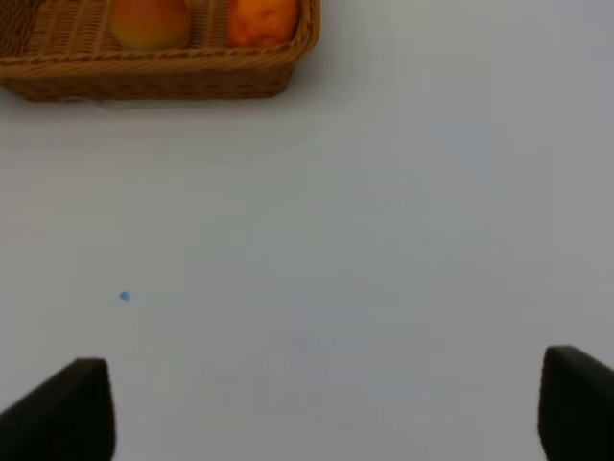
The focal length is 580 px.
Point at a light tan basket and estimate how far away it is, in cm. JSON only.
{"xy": [143, 81], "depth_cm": 45.6}
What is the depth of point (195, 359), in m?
0.38
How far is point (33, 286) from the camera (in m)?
0.41
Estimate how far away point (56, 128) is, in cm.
48.6
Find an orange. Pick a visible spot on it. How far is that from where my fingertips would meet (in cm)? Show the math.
Where the fingertips would meet: at (328, 383), depth ~ 12.0 cm
Orange: at (260, 19), depth ~ 44.3 cm
Ahead = object depth - fingertip depth = 44.3 - 12.0 = 32.3 cm
Right of the fingertips ~ -3.9 cm
Down from the fingertips ~ -19.4 cm
Total distance = sqrt(ahead**2 + right**2 + down**2) = sqrt(32.3**2 + (-3.9)**2 + (-19.4)**2) = 37.9 cm
